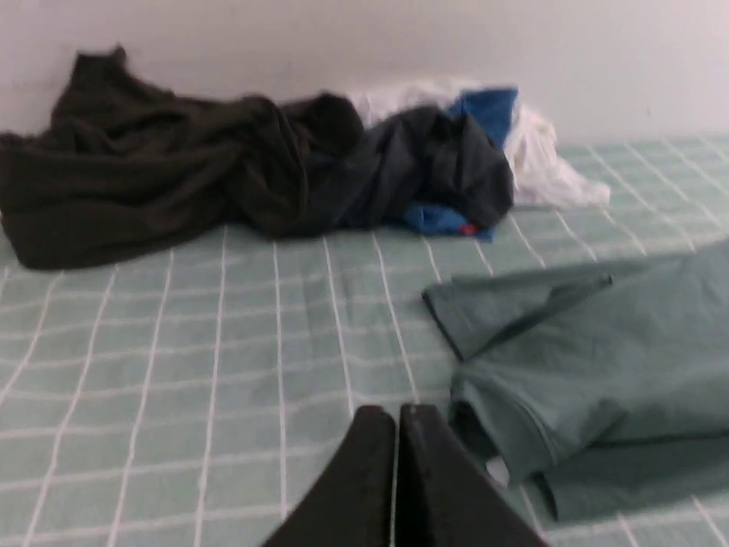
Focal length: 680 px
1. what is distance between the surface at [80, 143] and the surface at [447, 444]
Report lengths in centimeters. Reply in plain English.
Straight-line distance, the surface at [80, 143] to the surface at [447, 444]: 64.1 centimeters.
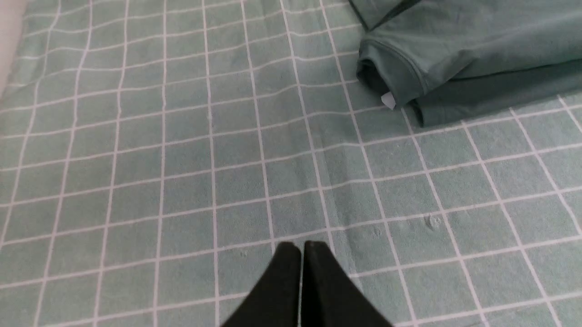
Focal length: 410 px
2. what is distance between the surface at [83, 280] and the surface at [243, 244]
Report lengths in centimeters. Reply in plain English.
Straight-line distance, the surface at [83, 280] to the surface at [243, 244]: 13.0 centimeters.
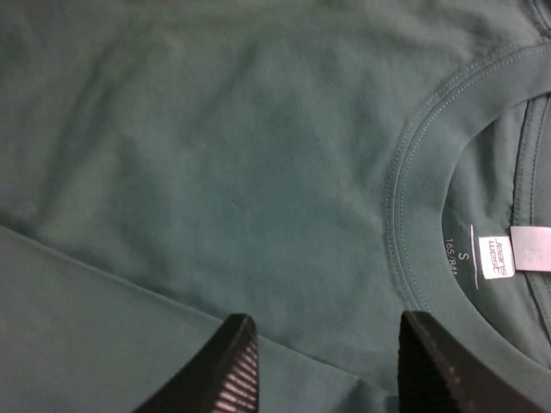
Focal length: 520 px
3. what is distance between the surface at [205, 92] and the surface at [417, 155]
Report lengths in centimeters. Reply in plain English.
Straight-line distance, the surface at [205, 92] to the surface at [417, 155]: 10.6 centimeters.
